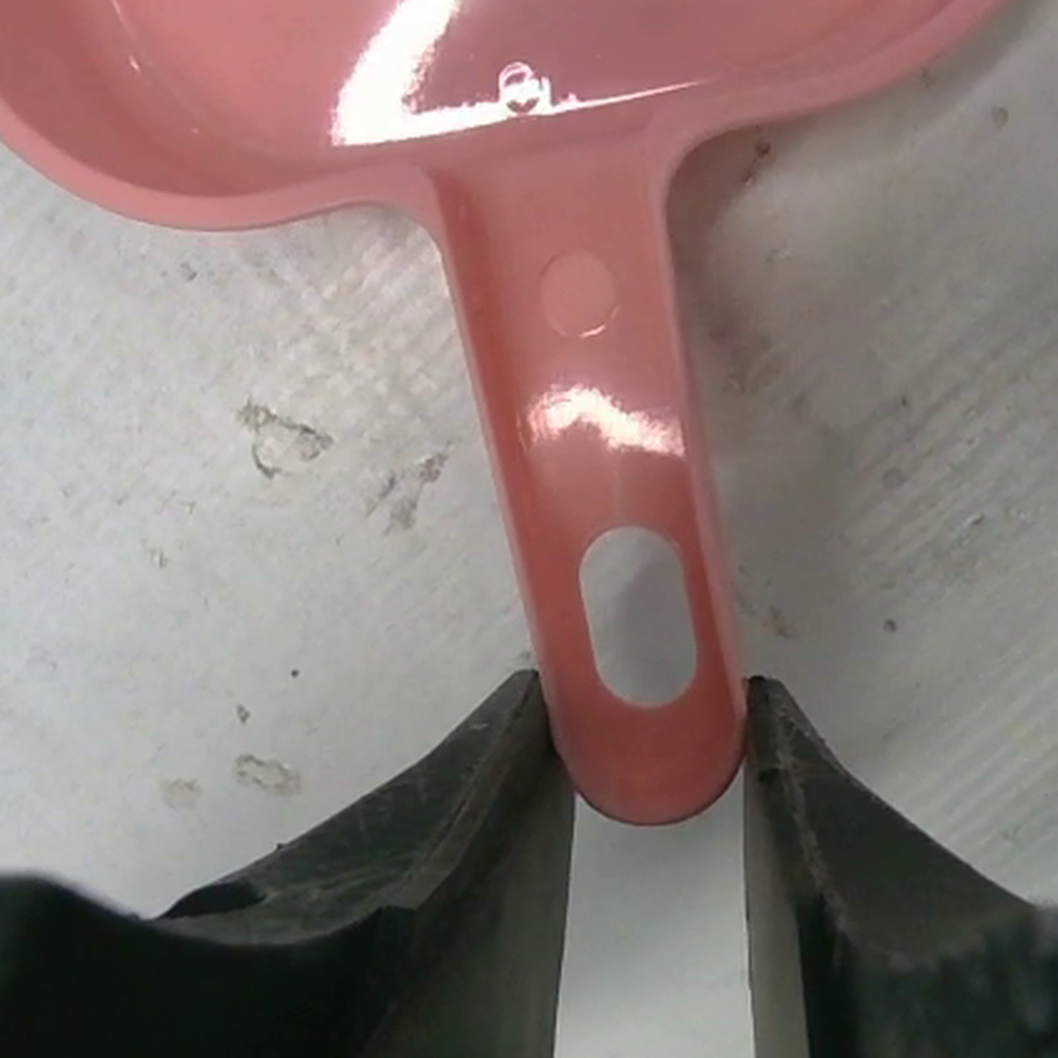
**Question:** Which is the far one, the pink dustpan or the handle?
**Answer:** The pink dustpan.

**Question:** Planning a pinch grasp: is the handle narrower than the 5.5 centimetres finger gap? Yes or no?
**Answer:** Yes.

**Question:** What is the Euclidean distance between the handle at column 552, row 218 and the pink dustpan at column 495, row 98? A rough figure will do. Spell it out.
**Answer:** Four centimetres.

**Question:** Compute the real length of the handle. A rough figure will do. Spell it out.
**Answer:** Eight centimetres.

